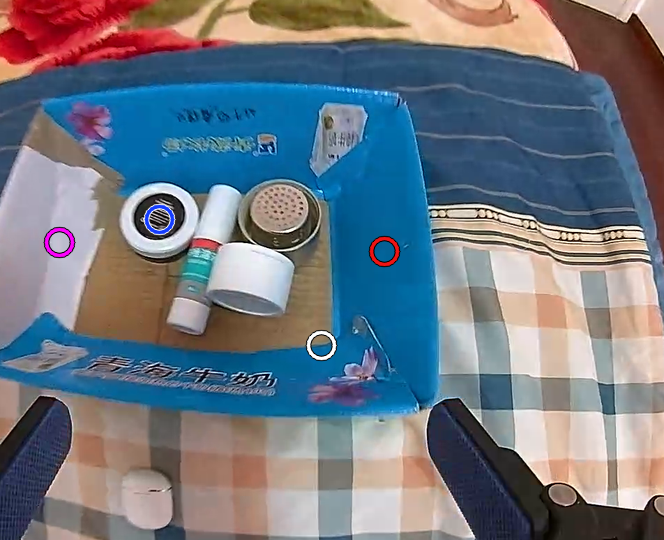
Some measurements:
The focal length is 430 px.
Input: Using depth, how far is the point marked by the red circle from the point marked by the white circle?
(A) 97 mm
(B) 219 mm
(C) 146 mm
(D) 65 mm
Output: A
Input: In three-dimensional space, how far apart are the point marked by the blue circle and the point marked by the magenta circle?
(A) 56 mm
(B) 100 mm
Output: B
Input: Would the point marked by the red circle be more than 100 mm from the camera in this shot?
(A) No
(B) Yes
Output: B
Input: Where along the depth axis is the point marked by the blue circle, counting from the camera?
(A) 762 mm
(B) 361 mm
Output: B
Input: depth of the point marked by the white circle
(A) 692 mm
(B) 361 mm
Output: B
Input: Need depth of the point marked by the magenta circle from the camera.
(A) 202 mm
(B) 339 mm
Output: B
